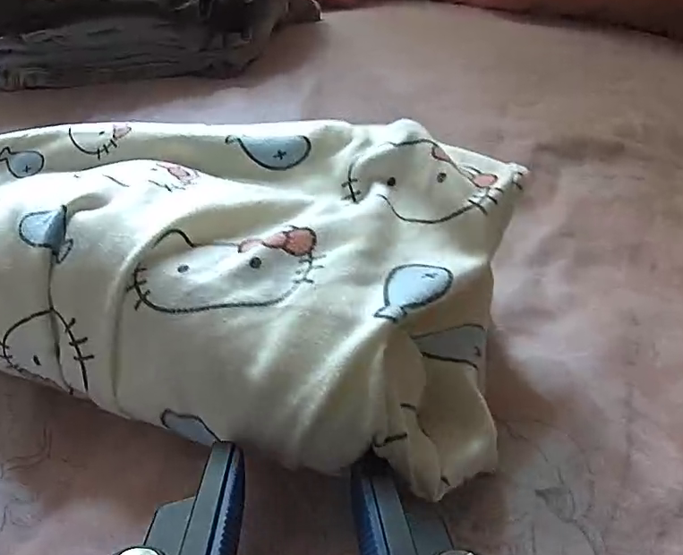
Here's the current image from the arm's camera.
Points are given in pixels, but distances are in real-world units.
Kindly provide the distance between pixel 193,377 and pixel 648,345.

14.8 centimeters

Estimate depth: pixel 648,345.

16.8 centimeters

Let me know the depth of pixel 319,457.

11.5 centimeters

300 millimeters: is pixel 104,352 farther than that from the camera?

no

